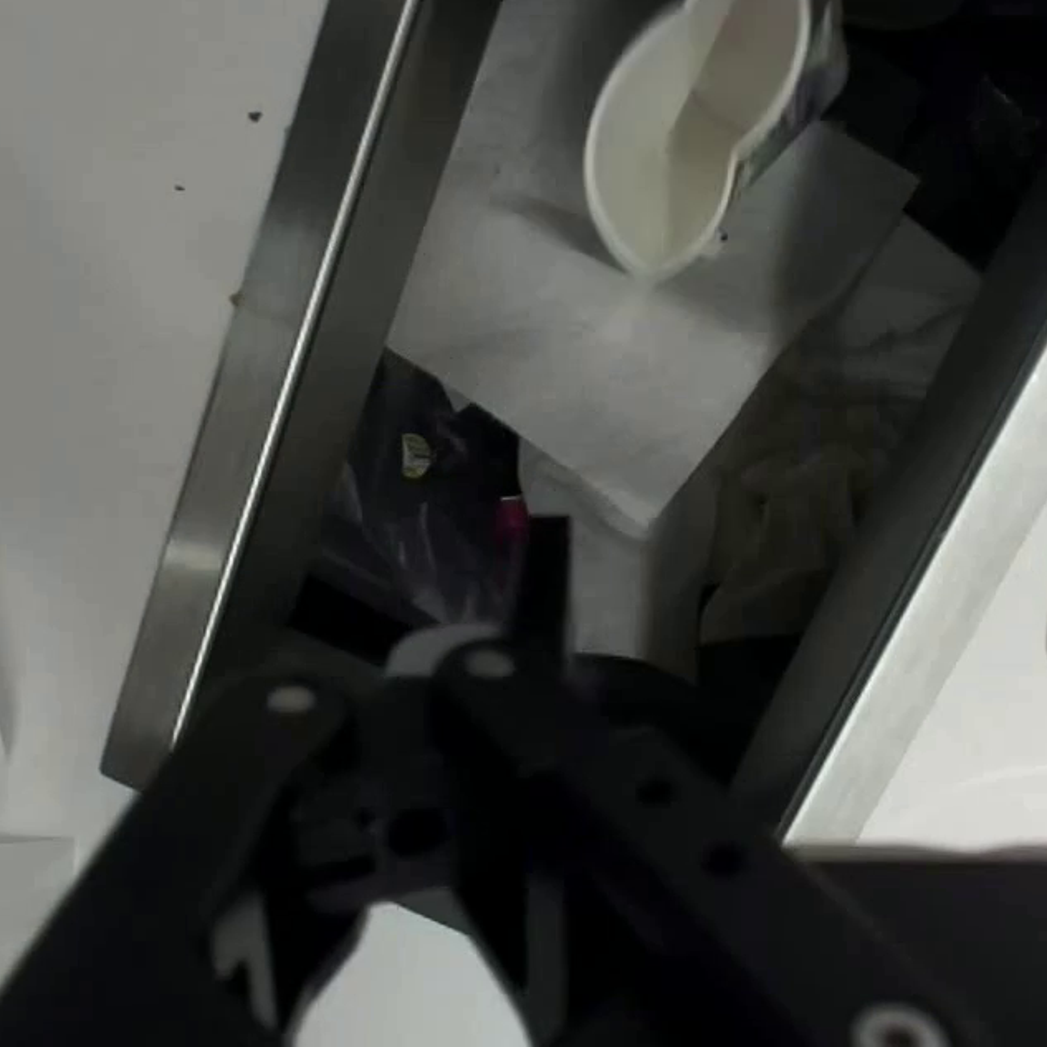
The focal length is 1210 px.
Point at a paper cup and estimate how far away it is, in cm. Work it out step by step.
Location: (667, 169)
Edges: (636, 32), (785, 150)
Apparent span = sqrt((785 - 636)^2 + (150 - 32)^2) = 190 px
True span: about 6.2 cm
Depth = focal length * true span / apparent span = 1210 * 6.2 / 190 = 39.5 cm
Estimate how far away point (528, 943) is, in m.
0.105
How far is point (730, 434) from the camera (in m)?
0.443
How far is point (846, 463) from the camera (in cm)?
42.7
